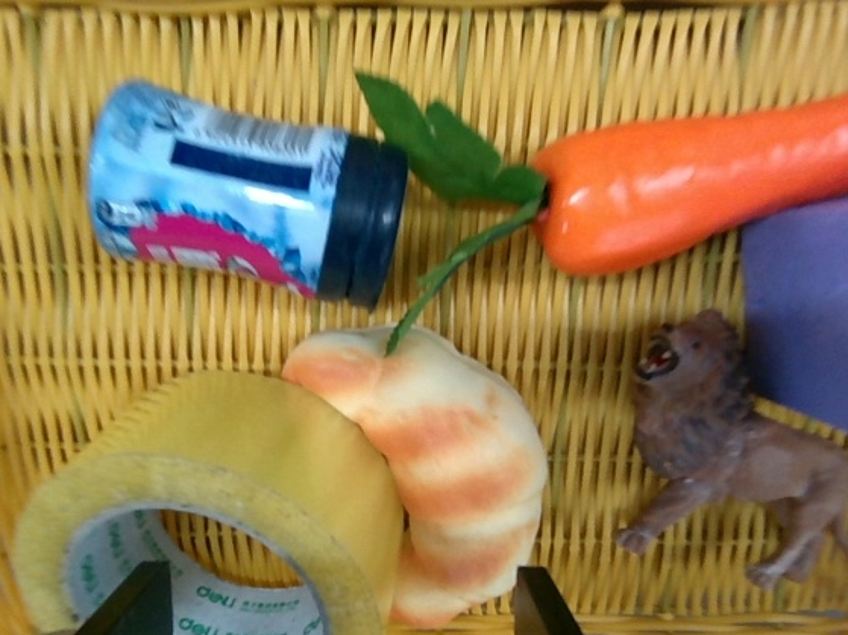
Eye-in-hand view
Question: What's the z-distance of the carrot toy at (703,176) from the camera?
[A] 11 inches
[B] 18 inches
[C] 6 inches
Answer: C

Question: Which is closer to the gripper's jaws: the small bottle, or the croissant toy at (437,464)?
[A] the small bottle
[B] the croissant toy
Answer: B

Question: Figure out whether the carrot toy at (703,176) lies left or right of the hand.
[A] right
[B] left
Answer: A

